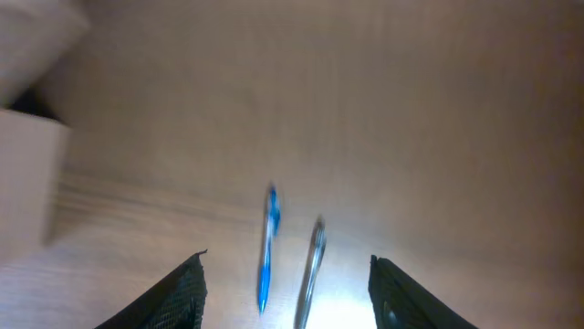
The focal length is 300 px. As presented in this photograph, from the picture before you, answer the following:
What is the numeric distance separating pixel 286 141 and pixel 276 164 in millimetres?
30

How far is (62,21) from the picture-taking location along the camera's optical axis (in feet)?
1.011

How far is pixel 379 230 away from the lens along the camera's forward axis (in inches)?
14.57

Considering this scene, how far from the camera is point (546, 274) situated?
1.354 feet

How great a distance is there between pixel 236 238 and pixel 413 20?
0.348m

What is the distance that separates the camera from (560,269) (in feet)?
1.368

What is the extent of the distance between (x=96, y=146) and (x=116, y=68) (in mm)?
87

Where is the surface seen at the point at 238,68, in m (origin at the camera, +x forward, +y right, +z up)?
(0.339, -0.058, 0.109)

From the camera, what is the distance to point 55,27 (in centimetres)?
30.7

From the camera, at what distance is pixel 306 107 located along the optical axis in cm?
35.2

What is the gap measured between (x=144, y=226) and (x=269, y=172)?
150 mm

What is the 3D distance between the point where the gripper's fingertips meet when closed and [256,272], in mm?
270

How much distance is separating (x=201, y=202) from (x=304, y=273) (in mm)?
148

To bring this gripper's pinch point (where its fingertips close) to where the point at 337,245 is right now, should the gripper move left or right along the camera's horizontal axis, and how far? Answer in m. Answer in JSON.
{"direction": "right", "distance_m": 0.059}

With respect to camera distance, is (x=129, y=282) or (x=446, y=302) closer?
(x=129, y=282)

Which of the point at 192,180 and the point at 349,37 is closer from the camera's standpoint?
the point at 192,180

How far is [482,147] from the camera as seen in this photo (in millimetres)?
393

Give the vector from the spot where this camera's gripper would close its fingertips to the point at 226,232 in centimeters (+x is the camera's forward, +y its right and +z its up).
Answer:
(24.4, -7.1, -4.4)

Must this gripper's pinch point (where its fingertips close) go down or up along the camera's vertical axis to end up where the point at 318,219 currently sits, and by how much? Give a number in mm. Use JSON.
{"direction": "down", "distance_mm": 33}

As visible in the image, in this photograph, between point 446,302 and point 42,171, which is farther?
point 446,302

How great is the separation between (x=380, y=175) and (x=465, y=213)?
134 millimetres

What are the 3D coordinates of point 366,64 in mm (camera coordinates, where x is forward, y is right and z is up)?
(364, 95, 122)

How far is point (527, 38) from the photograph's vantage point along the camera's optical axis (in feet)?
1.323

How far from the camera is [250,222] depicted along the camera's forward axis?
343mm

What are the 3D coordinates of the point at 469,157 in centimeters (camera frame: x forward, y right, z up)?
(39.0, 23.9, 0.8)
